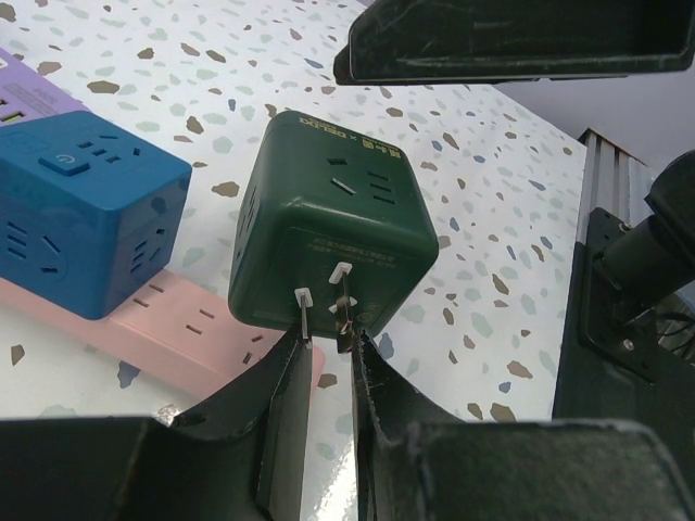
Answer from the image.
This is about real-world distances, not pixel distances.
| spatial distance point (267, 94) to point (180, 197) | 8.8 inches |
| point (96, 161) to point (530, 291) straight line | 12.7 inches |
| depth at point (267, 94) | 15.1 inches |
